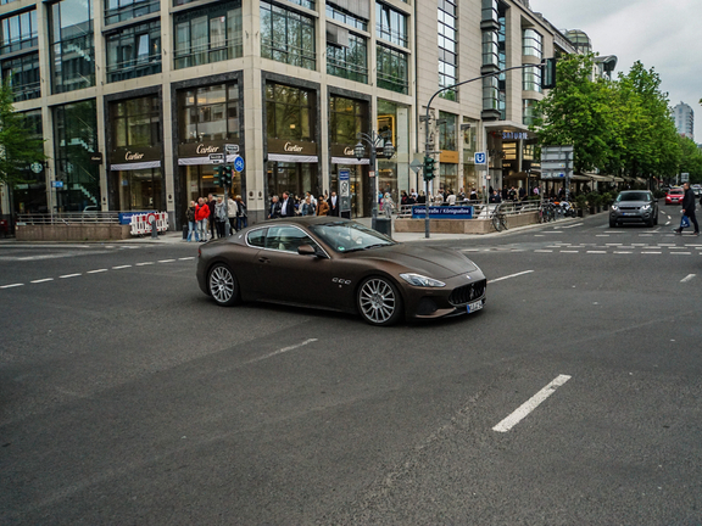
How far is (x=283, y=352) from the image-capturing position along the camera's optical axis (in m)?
6.99

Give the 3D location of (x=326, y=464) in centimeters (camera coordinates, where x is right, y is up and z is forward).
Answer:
(-16, -125, 403)

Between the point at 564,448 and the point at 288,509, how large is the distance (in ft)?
6.00

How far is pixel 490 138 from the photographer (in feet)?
189

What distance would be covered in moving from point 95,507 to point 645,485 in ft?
10.0

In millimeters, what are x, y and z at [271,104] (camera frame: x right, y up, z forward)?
(-4087, 8145, 33213)

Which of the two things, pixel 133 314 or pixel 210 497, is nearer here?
pixel 210 497

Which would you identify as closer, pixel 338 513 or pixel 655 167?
pixel 338 513

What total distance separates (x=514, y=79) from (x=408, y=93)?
19545 mm

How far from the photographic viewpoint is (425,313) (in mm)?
7852

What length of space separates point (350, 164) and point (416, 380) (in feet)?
111

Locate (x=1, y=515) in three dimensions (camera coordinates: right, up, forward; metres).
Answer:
(-1.89, -1.37, 3.54)

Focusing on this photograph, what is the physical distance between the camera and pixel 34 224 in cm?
3451

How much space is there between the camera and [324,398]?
5.34 metres

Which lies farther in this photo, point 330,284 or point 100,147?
point 100,147

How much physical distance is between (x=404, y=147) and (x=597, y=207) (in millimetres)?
14774

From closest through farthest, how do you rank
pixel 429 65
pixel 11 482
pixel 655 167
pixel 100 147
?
pixel 11 482 → pixel 100 147 → pixel 429 65 → pixel 655 167

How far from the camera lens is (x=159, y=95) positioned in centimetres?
3564

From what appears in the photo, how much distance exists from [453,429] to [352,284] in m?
3.92

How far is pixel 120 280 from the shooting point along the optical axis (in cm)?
1368

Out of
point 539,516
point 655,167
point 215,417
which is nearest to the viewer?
point 539,516

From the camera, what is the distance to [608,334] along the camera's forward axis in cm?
729

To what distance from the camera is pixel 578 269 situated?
1339 cm
